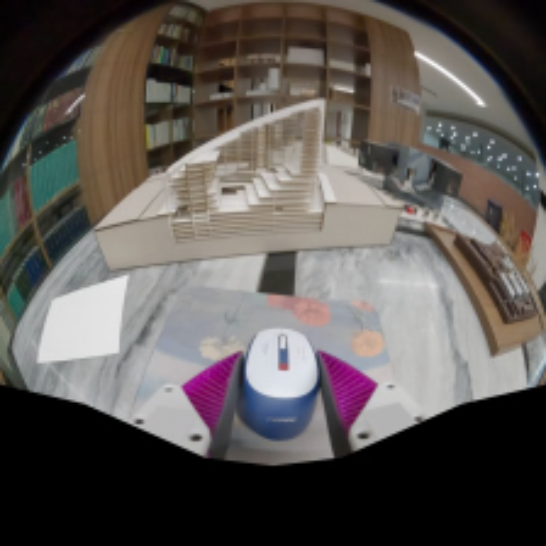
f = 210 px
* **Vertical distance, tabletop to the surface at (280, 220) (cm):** 5.8
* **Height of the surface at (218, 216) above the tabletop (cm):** 7.1
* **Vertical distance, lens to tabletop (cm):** 19.8
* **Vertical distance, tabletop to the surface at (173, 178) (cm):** 13.7
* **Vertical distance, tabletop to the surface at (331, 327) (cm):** 0.0
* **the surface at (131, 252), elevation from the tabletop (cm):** 3.0
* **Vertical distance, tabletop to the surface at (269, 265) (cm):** 0.0
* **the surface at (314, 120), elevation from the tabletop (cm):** 21.3
